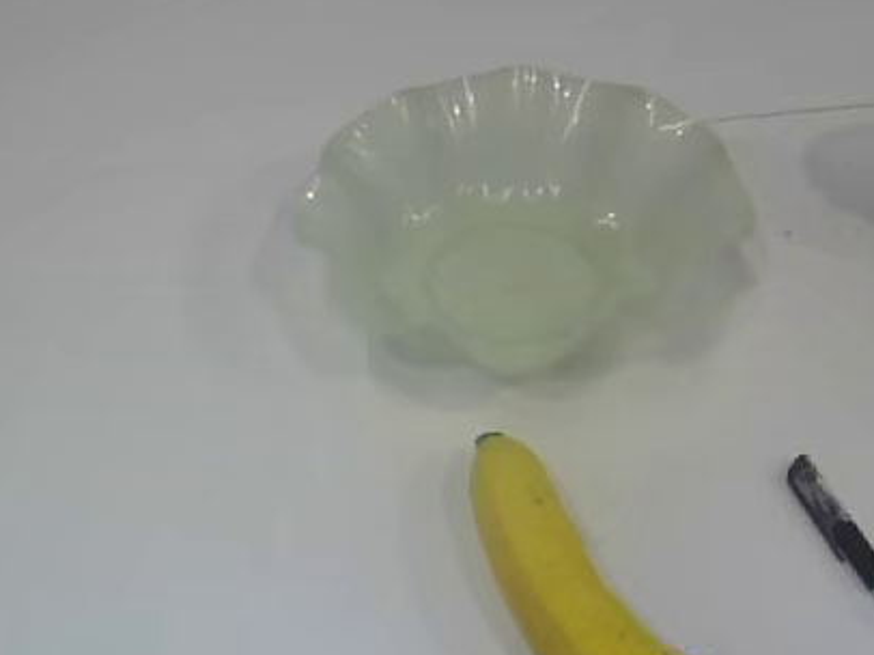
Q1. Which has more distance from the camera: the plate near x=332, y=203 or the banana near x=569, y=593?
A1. the plate

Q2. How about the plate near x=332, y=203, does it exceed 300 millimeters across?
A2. no

